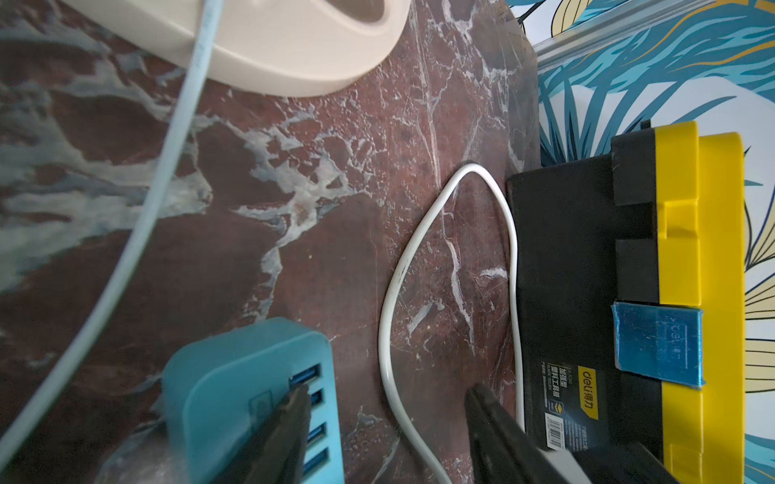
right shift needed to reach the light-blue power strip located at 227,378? nope
